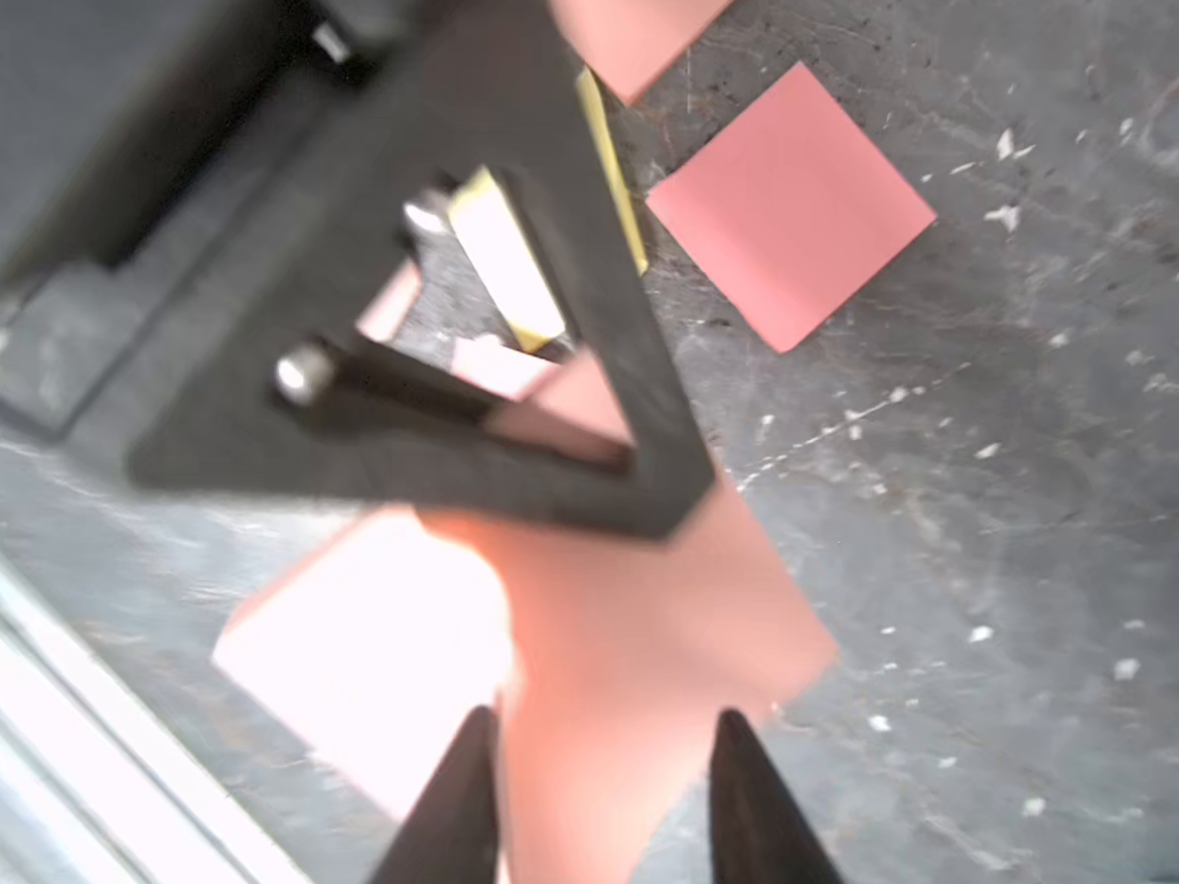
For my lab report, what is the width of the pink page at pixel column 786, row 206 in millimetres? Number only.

76

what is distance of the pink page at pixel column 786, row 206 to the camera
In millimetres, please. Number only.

251

